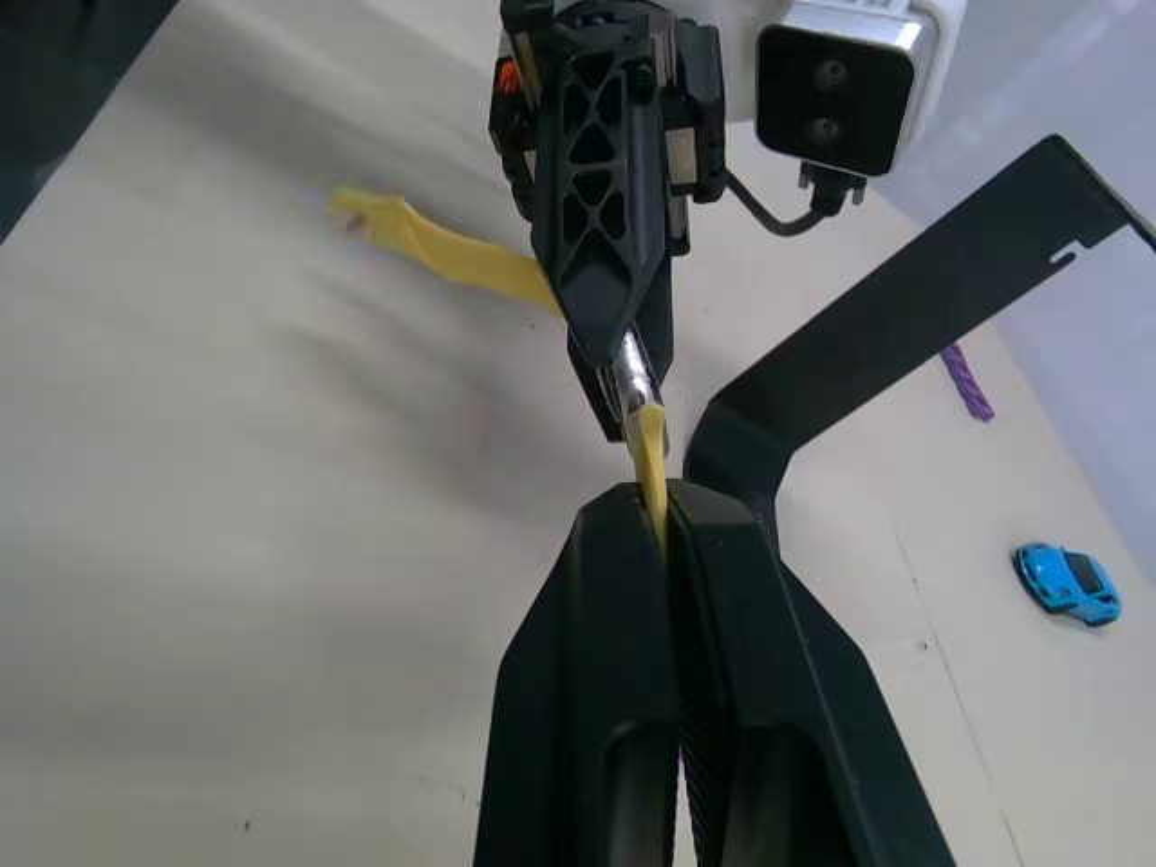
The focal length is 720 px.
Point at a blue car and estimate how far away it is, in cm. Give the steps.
Location: (1070, 582)
Edge pixels: (1013, 566), (1118, 600)
Size in the image = √((1118 − 1013)² + (600 − 566)²) = 110 px
Actual size ≈ 7.4 cm
Depth = focal length × actual size ÷ size in the image = 720 × 7.4 ÷ 110 = 48.4 cm
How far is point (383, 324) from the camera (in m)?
0.246
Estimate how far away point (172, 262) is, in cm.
20.9
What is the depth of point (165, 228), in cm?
21.5
